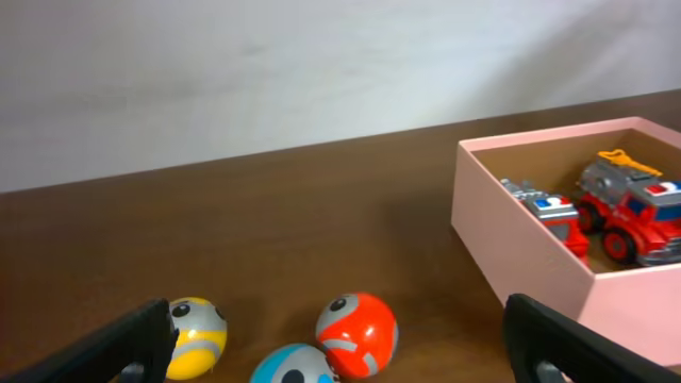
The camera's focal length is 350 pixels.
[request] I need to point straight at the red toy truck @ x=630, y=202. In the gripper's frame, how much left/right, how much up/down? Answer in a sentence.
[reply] Aligning the claw with the red toy truck @ x=630, y=202 in the end effector's frame takes 0.257m to the right and 0.070m down.
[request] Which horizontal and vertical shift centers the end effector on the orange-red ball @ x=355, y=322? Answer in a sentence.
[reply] Move the gripper 0.010m to the right and 0.106m down.
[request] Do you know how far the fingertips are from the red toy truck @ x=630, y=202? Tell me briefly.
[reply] About 0.332m.
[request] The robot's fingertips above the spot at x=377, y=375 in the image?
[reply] Yes.
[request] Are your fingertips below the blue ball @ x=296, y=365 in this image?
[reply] No.
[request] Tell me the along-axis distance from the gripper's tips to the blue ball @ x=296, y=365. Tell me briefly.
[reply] 0.066m forward.
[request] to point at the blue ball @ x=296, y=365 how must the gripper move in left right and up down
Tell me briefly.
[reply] 0.026m to the left and 0.108m down, roughly.
